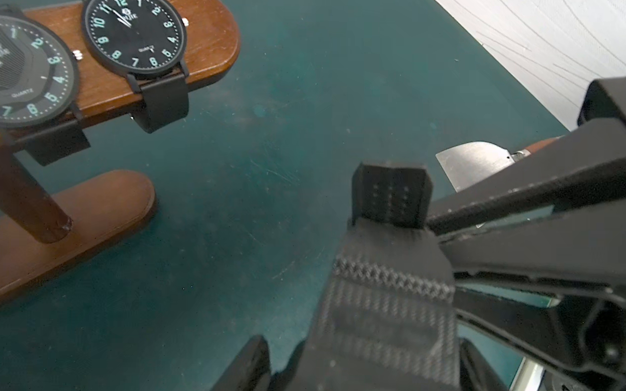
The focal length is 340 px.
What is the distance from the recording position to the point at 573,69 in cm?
47.0

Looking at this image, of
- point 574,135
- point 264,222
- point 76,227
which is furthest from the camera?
point 264,222

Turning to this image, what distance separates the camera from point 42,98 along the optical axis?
0.462 ft

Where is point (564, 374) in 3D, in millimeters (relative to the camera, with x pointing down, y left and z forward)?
(51, -76, 96)

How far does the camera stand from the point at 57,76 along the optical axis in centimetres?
14.3

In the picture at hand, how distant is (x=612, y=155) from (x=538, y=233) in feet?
0.096

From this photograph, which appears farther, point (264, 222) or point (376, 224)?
point (264, 222)

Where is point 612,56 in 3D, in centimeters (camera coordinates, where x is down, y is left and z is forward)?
(-18.9, -43.7, 42.4)

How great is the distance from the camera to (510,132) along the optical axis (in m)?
0.426

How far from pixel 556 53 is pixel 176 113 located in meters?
0.569

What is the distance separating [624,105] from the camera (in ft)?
0.272

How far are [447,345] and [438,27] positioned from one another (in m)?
0.522

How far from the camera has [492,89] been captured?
0.455 meters

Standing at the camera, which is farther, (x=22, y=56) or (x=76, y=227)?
(x=76, y=227)

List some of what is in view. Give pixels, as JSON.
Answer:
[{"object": "black sport watch", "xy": [382, 321]}]

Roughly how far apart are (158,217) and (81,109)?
0.145 m

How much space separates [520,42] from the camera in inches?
19.86

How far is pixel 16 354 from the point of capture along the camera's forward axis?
0.235 m
